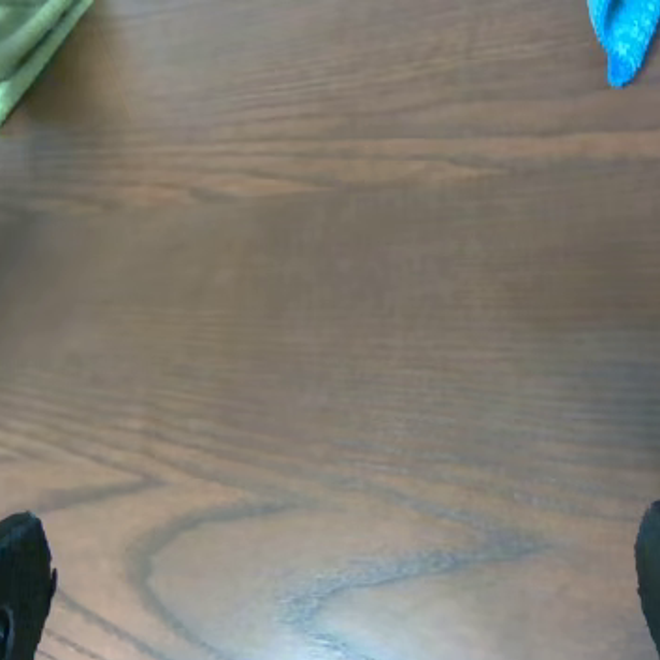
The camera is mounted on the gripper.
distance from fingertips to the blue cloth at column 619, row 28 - 31 centimetres
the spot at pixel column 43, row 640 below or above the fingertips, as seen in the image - below
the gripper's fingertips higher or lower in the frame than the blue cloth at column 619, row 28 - lower
